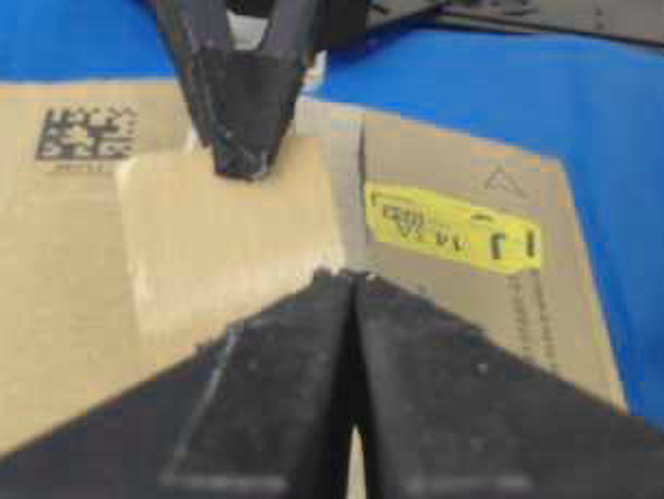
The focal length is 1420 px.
Operator: Now determine: the surface at (473, 484) or the surface at (88, 290), which is farther from the camera?
Robot: the surface at (88, 290)
Operator: What depth would a depth sensor at the camera report for the surface at (318, 310)? A rough figure will do.
Robot: 14 centimetres
Operator: Is the surface at (641, 356) or the surface at (55, 264) the nearer one?
Robot: the surface at (55, 264)
Operator: Next, the distance between the surface at (595, 334) and the surface at (55, 264). A rough figure will do.
Robot: 16 centimetres
Operator: Let me know the depth of the surface at (595, 334). A rough figure will do.
Robot: 43 centimetres
